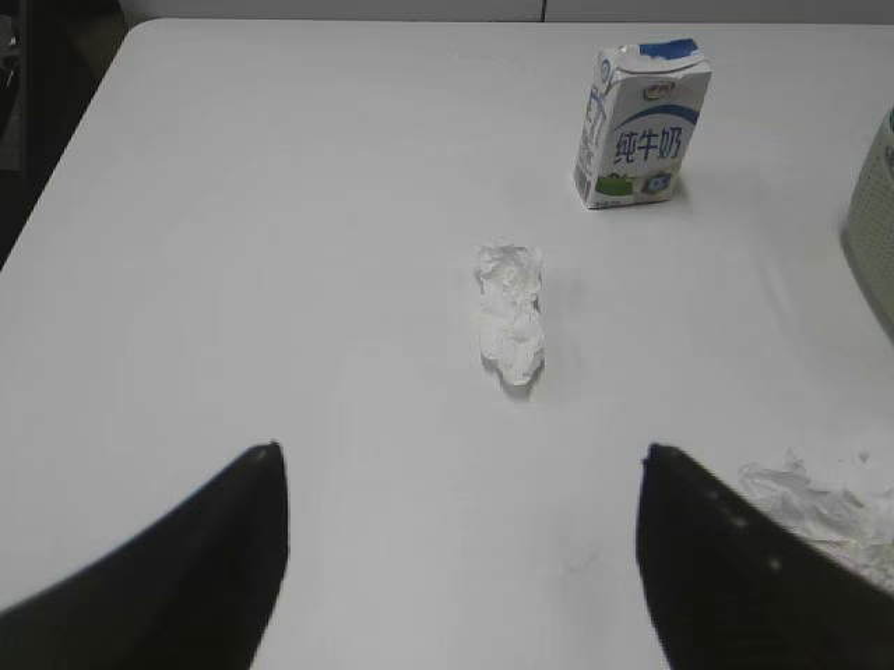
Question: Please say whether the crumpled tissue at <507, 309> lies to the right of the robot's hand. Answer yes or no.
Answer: Yes

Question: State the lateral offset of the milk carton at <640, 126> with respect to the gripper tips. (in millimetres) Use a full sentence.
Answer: The side-to-side move that centers the gripper on the milk carton at <640, 126> is 120 millimetres right.

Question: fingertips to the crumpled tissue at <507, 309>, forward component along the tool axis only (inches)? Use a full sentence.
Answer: The along-axis distance from the fingertips to the crumpled tissue at <507, 309> works out to 11.1 inches.

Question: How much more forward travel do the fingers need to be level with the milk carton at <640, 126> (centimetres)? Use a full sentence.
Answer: Counting only the direction the gripper points, the milk carton at <640, 126> is ahead of the jaw tips by 36.0 centimetres.

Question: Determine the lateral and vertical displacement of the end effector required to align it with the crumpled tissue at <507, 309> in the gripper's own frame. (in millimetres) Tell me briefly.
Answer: Move 32 millimetres right and 73 millimetres down.

